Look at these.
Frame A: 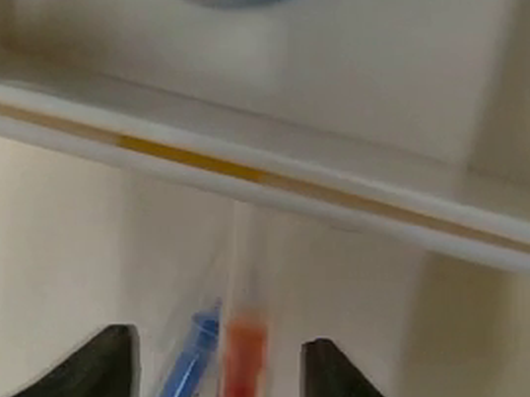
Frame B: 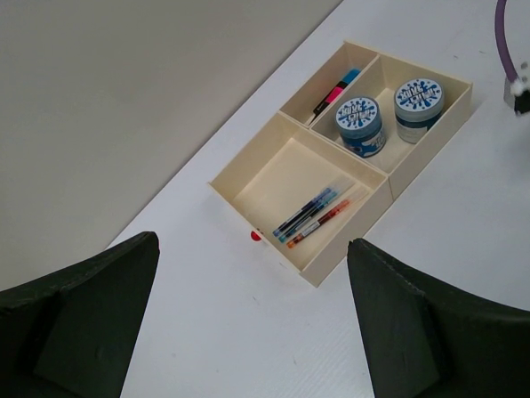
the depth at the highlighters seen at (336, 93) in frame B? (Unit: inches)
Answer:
Somewhere near 23.2 inches.
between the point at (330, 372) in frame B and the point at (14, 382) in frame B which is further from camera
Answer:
That would be the point at (330, 372) in frame B.
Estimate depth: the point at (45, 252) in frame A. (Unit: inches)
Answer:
I'd say 7.4 inches.
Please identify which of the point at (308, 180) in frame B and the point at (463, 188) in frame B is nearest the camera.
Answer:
It looks like the point at (463, 188) in frame B is nearer.
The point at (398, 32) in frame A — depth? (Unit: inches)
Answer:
6.6 inches from the camera.
